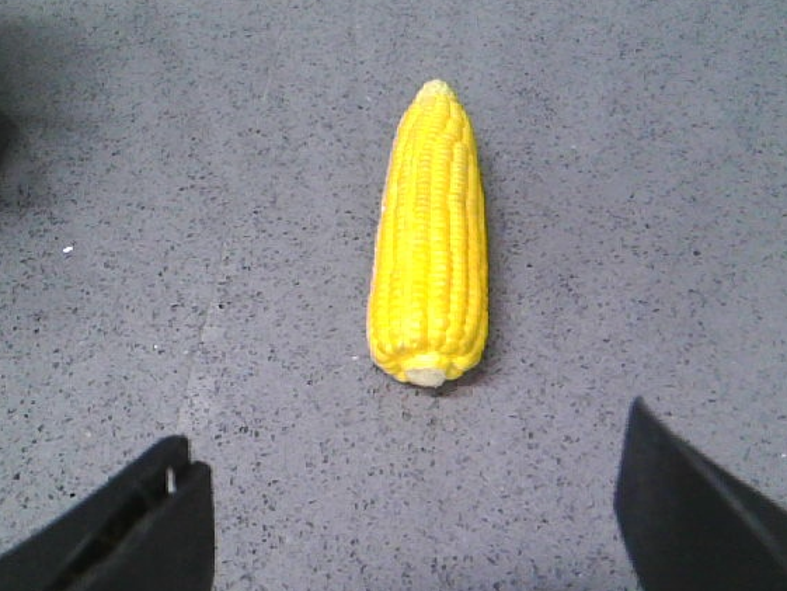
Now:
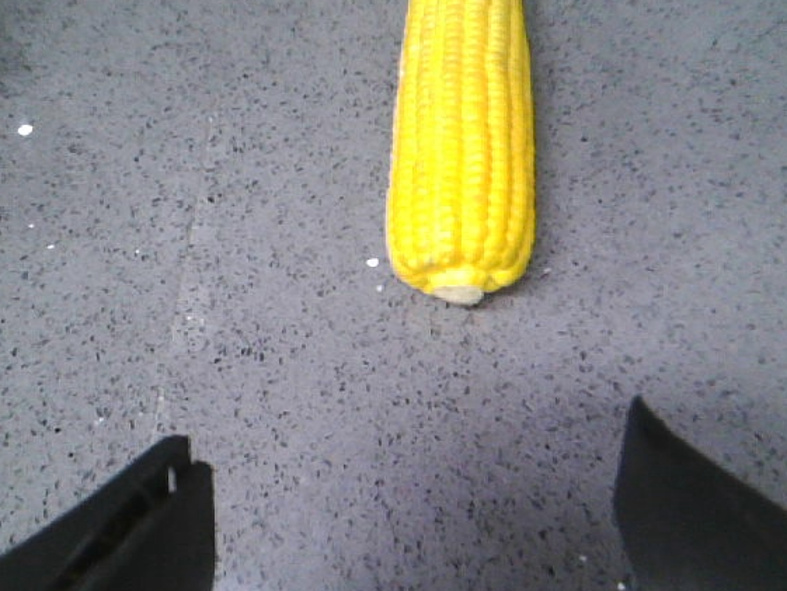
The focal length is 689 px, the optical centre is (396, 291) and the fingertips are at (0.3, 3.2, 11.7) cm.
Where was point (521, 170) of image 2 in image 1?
[476, 280]
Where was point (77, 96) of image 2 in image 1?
[114, 224]
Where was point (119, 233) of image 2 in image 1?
[141, 332]
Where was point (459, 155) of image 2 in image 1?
[426, 265]
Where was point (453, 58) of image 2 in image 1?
[423, 196]
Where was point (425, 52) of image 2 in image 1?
[402, 192]
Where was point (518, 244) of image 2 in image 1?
[473, 335]
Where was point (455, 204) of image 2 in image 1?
[422, 301]
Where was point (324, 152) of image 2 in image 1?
[318, 270]
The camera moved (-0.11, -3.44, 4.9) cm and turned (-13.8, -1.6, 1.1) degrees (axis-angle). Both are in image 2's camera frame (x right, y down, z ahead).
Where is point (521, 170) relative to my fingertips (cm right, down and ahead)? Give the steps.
Match in image 1: (476, 280)
Lens distortion: small
With the camera's turn undone = (476, 280) rotated by (13.8, 1.6, -1.1) degrees = (497, 108)
Shift in y = 108 - 170 = -62 px
Pixels from centre = 108 - 291 = -183 px
Depth = (focal length * move down - pixels from centre * move ahead) / shift = (689 * (-3.44) - (-183) * 4.9) / (-62) = (-2370.16 - (-896.7)) / (-62) = -1473.46 / (-62) = 23.8 cm
Right of the camera = (x - centre x) * depth / focal length = (521 - 396) * 23.8 / 689 = 4.3 cm
Down from the camera = (y - centre y) * depth / focal length = (170 - 291) * 23.8 / 689 = -4.2 cm
Offset = (right, down, depth) - fingertips = (4.3, -4.2, 23.8) - (0.3, 3.2, 11.7) = (4.0, -7.4, 12.1) cm
Between the fingers? no
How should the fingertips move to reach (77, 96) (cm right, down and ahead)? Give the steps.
Match in image 1: (114, 224)
Lens distortion: small
With the camera's turn undone = (114, 224) rotated by (13.8, 1.6, -1.1) degrees = (119, 56)
Shift in x = 119 - 77 = 42 px
Pixels from centre = 119 - 396 = -277 px
Depth = (focal length * move right - pixels from centre * move ahead) / shift = (689 * (-0.11) - (-277) * 4.9) / 42 = (-75.79 - (-1357.3)) / 42 = 1281.51 / 42 = 30.5 cm
Right of the camera ≈ -14.0 cm
Down from the camera ≈ -8.5 cm
Offset = (right, down, depth) - fingertips = (-14.0, -8.5, 30.5) - (0.3, 3.2, 11.7) = (-14.3, -11.7, 18.8) cm
Between the fingers? no
